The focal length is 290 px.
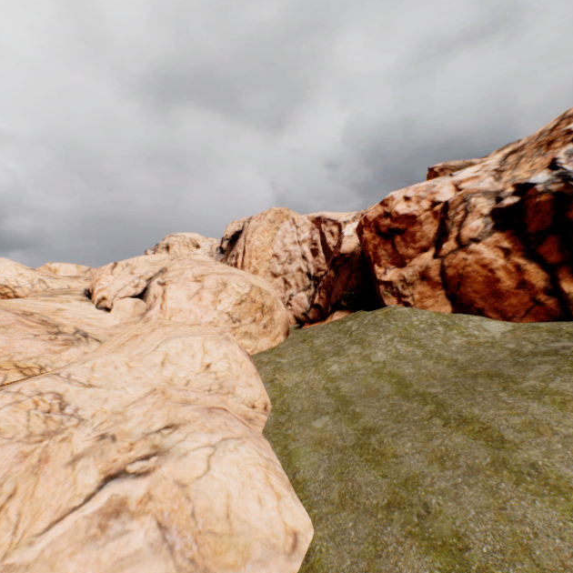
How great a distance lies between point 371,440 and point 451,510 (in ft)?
12.3

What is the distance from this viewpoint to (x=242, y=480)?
8168mm

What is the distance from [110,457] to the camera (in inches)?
323

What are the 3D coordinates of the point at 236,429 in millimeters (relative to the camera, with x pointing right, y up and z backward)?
(-1788, -5086, -10307)

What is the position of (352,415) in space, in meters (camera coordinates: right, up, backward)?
(2.96, -5.77, -12.98)

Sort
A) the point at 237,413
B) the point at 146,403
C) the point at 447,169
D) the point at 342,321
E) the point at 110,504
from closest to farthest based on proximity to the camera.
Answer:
the point at 110,504 < the point at 146,403 < the point at 237,413 < the point at 342,321 < the point at 447,169

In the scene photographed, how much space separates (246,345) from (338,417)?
44.9 ft

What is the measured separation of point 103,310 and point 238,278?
14168 millimetres

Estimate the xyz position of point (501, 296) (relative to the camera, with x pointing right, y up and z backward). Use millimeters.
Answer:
(14371, -704, -19340)

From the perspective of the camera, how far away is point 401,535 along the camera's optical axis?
6.81 m

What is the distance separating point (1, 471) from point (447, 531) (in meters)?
11.0

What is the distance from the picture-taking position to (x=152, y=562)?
5.98 meters

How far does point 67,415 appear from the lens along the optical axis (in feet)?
32.3

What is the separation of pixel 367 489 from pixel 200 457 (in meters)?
4.97

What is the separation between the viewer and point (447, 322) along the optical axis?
20.7 meters

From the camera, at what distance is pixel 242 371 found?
1619 centimetres

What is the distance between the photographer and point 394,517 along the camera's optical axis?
7.32 meters

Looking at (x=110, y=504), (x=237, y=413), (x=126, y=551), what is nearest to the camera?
(x=126, y=551)

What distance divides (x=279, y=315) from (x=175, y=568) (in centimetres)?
2412

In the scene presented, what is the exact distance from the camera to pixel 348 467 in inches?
380

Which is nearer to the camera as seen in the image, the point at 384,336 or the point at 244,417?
the point at 244,417

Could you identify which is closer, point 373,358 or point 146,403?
point 146,403

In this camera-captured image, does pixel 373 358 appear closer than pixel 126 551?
No
